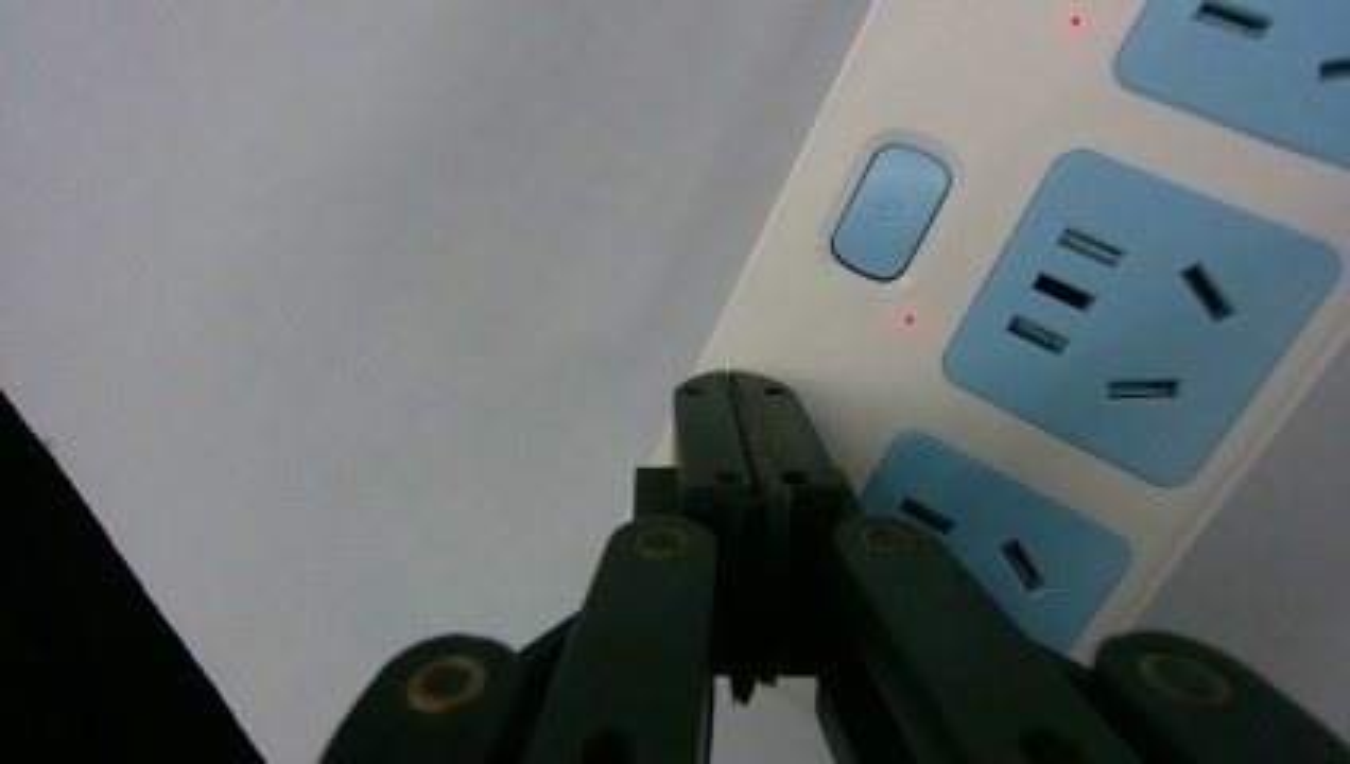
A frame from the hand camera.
Which vertical edge of the frame is not the closest one to the power strip near 1042,297, right or left?
Answer:
left
Panning which way, right or left, would carry the power strip near 1042,297 out of view before it ever reaches the centre?
Answer:
left
If this photo were flipped left-to-right, on which side would the switch near 902,189 appear, left or right?
Answer:
left
